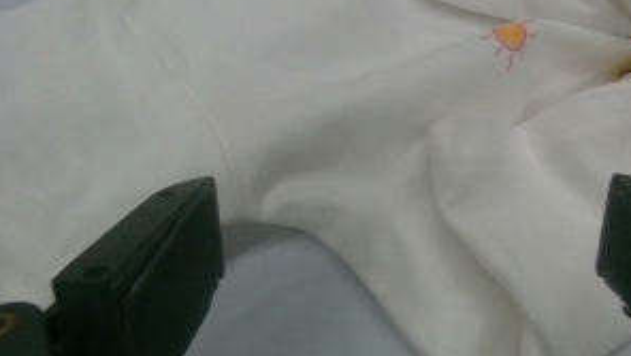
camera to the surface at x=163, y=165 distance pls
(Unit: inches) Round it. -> 7 inches
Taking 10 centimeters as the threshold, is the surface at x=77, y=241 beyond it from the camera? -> yes
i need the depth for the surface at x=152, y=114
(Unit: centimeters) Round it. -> 18 centimeters
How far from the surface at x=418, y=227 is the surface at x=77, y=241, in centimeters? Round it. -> 11 centimeters
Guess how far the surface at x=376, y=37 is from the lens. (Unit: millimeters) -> 204 millimeters
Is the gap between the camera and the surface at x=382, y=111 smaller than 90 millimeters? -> no
